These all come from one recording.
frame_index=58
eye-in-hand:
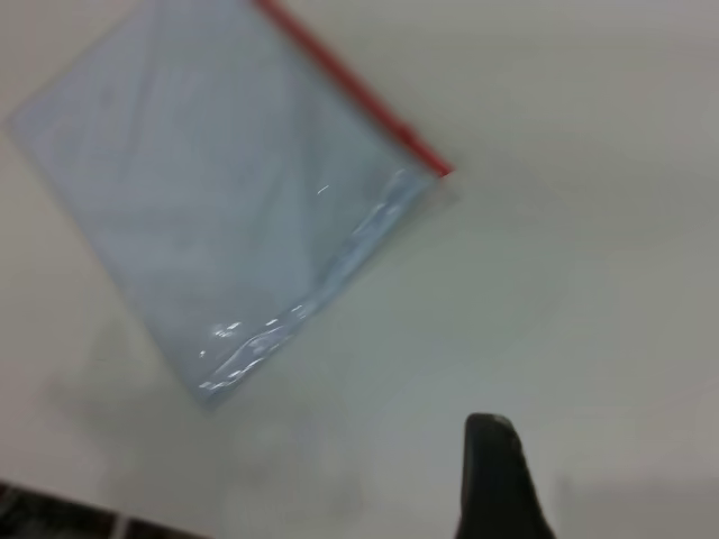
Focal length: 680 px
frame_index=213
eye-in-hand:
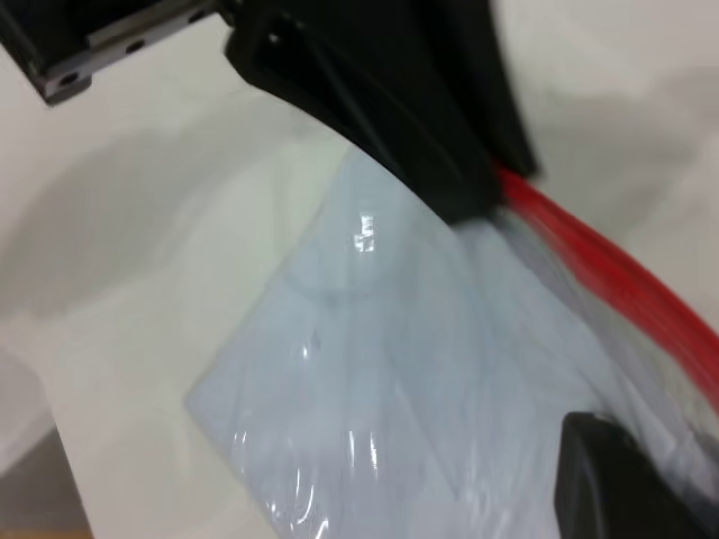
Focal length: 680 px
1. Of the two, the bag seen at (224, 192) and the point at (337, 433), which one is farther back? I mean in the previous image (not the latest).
The bag seen at (224, 192).
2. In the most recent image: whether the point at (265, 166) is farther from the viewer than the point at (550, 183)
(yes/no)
Yes.
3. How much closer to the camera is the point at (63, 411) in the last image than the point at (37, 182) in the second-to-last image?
11.9 cm.
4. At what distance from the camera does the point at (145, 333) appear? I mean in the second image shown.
42.9 cm.
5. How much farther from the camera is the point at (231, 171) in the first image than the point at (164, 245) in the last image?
6.7 cm.
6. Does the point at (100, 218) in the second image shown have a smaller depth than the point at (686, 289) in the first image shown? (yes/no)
No.
